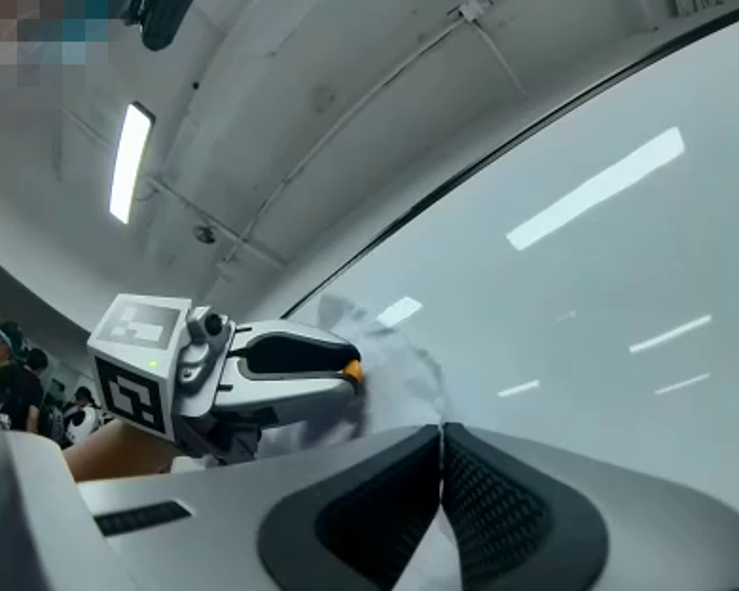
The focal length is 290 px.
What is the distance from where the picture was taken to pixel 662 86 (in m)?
0.109

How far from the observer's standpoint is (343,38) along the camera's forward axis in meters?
1.319

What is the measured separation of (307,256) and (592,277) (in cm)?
225.8

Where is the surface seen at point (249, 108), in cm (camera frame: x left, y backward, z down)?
(85.9, -172.6, -121.0)

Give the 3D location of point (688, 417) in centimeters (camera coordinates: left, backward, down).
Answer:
(-10.9, -5.7, 4.7)

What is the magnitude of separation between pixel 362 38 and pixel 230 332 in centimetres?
179.1

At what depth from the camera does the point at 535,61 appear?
998 mm

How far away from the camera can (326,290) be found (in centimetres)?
43.8

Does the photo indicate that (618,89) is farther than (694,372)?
Yes

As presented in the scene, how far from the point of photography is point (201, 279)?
3.147m

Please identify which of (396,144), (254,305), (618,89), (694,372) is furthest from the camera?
(254,305)

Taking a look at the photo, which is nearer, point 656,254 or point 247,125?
point 656,254

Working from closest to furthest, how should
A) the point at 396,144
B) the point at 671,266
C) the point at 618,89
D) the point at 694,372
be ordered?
the point at 694,372 < the point at 671,266 < the point at 618,89 < the point at 396,144

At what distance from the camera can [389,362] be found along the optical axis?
8.35 inches

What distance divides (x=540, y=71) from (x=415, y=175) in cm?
87.3

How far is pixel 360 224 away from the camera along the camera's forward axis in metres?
1.730

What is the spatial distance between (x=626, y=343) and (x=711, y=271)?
5.1 cm

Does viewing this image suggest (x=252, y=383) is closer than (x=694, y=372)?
No

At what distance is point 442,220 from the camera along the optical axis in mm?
263

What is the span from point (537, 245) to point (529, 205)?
4.0 cm

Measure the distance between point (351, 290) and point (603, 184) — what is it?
288 millimetres

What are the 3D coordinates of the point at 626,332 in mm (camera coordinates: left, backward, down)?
(-109, -91, 17)

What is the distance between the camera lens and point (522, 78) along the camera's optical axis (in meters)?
1.079
